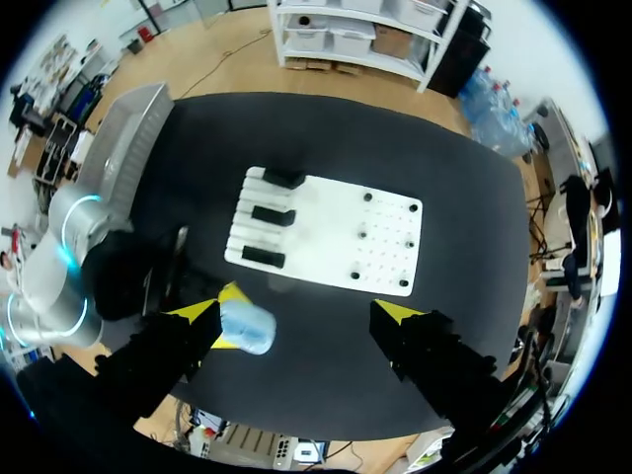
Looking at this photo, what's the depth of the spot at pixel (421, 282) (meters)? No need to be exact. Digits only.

0.29

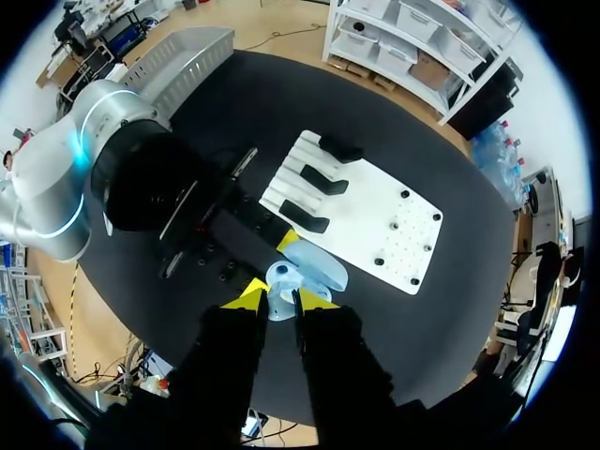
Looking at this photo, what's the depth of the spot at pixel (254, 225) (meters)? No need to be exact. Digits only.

0.14

